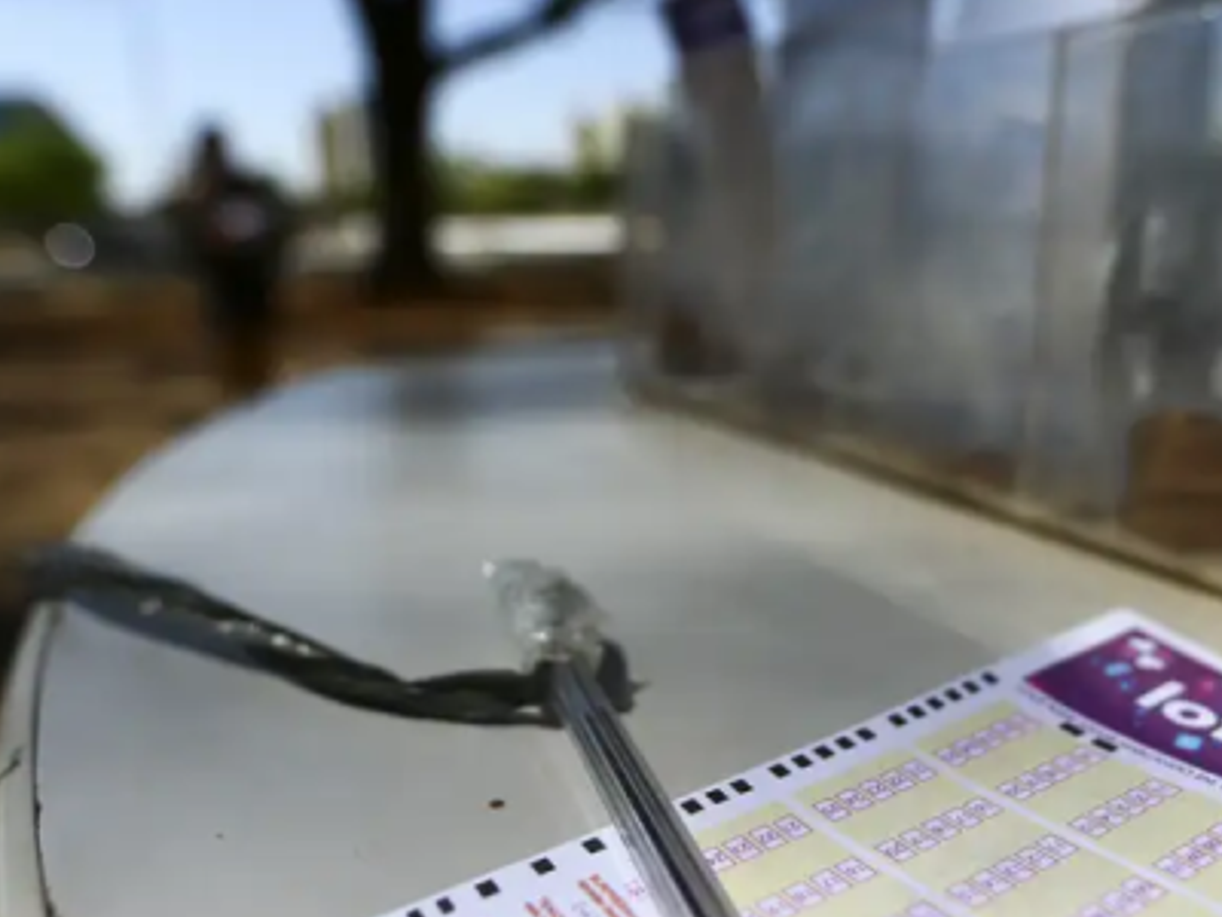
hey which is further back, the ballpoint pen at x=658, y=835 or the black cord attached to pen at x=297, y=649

The black cord attached to pen.

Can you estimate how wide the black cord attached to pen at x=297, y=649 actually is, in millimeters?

I'd put it at 12 millimeters.

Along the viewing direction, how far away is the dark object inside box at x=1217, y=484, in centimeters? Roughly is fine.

Close to 37 centimeters.

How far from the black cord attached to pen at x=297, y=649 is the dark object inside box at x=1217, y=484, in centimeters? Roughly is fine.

Looks like 23 centimeters.

